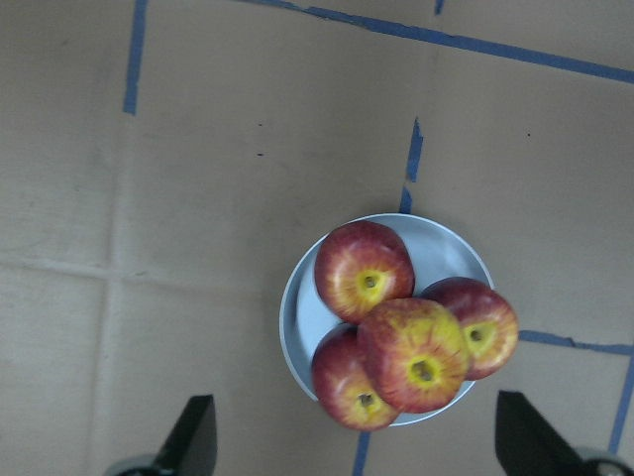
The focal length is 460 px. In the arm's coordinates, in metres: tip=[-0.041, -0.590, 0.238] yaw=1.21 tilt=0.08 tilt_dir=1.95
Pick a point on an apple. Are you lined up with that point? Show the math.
Apple: pixel (487, 317)
Where the gripper would land: (322, 303)
Offset right in the image ≈ 0.119 m
Offset up in the image ≈ -0.013 m
Image right, in the arm's axes = (cos(yaw), sin(yaw)) = (cos(1.21), sin(1.21)) = (0.353, 0.936)
Image up, in the arm's axes = (-sin(yaw), cos(yaw)) = (-0.936, 0.353)
Move = offset right · image right + offset up · image up = 0.119 · (0.353, 0.936) + (-0.013) · (-0.936, 0.353) = (0.054, 0.107) m
New position = tip + move = (-0.041, -0.590) + (0.054, 0.107) = (0.013, -0.483) m
Distance to move = √(0.054² + 0.107²) = 0.120 m
Lined up (within 0.02 m)? 0.120 ≥ 0.02, so no
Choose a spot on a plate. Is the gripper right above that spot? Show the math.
Plate: pixel (441, 255)
Where the gripper would land: (322, 303)
Offset right in the image ≈ 0.105 m
Offset up in the image ≈ 0.028 m
Image right, in the arm's axes = (cos(yaw), sin(yaw)) = (cos(1.21), sin(1.21)) = (0.353, 0.936)
Image up, in the arm's axes = (-sin(yaw), cos(yaw)) = (-0.936, 0.353)
Move = offset right · image right + offset up · image up = 0.105 · (0.353, 0.936) + 0.028 · (-0.936, 0.353) = (0.011, 0.108) m
New position = tip + move = (-0.041, -0.590) + (0.011, 0.108) = (-0.030, -0.482) m
Distance to move = √(0.011² + 0.108²) = 0.109 m
Lined up (within 0.02 m)? 0.109 ≥ 0.02, so no
